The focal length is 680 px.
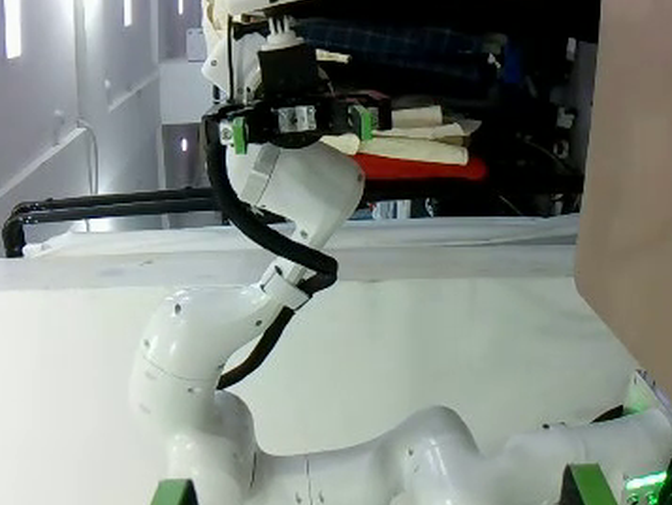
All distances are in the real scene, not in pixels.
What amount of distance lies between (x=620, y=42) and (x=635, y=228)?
0.236m

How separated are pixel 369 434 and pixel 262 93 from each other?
154.4 centimetres

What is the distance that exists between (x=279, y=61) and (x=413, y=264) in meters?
1.366

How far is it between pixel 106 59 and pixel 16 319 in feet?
8.935

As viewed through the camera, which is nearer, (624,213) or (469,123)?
(624,213)

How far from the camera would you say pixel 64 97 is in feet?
11.185

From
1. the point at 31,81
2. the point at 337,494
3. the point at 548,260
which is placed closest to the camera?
the point at 337,494

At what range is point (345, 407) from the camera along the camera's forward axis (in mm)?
1923

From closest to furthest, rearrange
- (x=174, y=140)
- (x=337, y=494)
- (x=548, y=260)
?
1. (x=337, y=494)
2. (x=548, y=260)
3. (x=174, y=140)

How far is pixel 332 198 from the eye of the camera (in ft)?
2.352

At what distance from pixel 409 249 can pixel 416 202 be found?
415 mm

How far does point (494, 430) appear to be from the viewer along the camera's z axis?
78.46 inches

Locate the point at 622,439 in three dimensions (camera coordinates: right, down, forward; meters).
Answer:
(0.403, 0.262, 0.884)

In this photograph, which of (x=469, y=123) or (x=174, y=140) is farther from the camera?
(x=174, y=140)

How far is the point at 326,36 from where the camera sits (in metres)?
1.642

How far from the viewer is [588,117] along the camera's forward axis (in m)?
2.778

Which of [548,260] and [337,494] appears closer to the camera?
[337,494]

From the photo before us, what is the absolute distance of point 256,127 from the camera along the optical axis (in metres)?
0.553

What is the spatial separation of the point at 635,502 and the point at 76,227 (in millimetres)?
2053

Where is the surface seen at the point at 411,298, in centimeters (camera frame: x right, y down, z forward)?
(20.1, 12.3, 182.7)

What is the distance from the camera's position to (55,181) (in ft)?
10.482

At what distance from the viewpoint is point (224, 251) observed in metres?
2.027

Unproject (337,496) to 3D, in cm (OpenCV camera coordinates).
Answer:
(0.1, 31.7, 85.5)
